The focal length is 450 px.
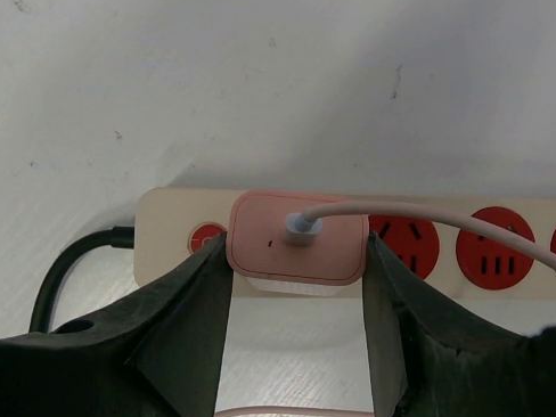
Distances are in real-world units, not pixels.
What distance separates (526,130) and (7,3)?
261mm

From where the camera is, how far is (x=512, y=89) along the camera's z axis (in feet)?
0.725

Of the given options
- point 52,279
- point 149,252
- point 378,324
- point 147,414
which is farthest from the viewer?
point 52,279

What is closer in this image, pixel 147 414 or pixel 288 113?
pixel 147 414

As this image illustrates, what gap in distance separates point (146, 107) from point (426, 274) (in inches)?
5.92

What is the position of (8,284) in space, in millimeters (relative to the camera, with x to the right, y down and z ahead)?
(-124, 35, 216)

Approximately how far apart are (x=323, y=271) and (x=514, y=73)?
0.543 feet

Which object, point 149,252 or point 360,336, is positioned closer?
point 149,252

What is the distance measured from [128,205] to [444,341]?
0.181 m

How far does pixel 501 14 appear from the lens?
22.0 cm

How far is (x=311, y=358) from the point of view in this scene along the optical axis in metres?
0.221

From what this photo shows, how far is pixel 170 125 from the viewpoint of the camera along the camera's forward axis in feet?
0.711

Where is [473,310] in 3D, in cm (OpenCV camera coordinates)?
(10.0, 5.2, 22.3)

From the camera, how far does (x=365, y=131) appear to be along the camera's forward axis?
21.9 centimetres

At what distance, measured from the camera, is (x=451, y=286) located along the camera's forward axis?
194 millimetres

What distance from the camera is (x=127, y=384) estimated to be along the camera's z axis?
0.225 feet

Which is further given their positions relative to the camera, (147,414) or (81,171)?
(81,171)

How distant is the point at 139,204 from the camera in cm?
18.9

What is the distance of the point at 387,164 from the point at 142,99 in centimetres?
12.3

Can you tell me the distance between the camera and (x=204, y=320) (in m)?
0.111

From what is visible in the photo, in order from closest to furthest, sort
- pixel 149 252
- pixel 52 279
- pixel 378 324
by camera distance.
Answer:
pixel 378 324
pixel 149 252
pixel 52 279

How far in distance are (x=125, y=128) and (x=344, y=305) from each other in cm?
13.6

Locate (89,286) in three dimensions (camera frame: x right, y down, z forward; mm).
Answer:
(-88, 36, 217)
